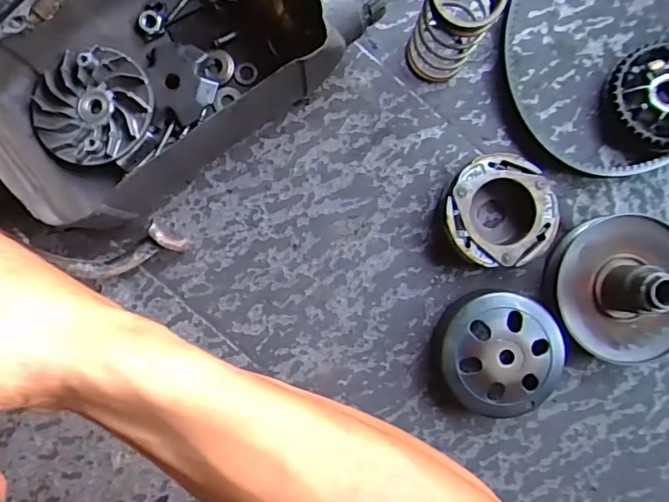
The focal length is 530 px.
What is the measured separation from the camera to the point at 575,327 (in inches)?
19.38

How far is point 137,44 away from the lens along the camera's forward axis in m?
0.495

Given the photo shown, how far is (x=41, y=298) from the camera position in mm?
190

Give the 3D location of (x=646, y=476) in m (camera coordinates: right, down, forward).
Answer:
(0.308, 0.222, 0.518)

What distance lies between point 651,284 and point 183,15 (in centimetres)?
48.1

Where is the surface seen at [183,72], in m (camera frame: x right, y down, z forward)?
(-0.139, -0.164, 0.483)

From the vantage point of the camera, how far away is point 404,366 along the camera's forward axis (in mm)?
509

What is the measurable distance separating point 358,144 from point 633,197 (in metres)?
0.275

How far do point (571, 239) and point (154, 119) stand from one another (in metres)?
0.405

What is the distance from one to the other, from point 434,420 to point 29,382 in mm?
399

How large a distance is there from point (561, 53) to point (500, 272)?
223 mm

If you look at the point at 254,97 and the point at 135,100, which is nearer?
the point at 254,97

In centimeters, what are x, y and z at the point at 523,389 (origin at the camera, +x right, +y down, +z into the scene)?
(17.0, 12.5, 47.4)

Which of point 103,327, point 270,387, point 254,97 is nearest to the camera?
point 103,327

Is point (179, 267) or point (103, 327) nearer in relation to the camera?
point (103, 327)

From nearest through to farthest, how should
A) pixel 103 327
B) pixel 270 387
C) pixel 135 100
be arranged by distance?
pixel 103 327
pixel 270 387
pixel 135 100

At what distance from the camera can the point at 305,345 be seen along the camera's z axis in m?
0.506

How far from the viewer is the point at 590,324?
497 mm

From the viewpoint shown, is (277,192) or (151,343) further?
(277,192)

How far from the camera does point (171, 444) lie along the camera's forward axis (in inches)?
8.13

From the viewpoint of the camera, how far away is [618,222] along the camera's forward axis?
49.1 centimetres

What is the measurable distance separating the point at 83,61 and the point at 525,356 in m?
0.477

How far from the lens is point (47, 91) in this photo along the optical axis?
0.483 meters
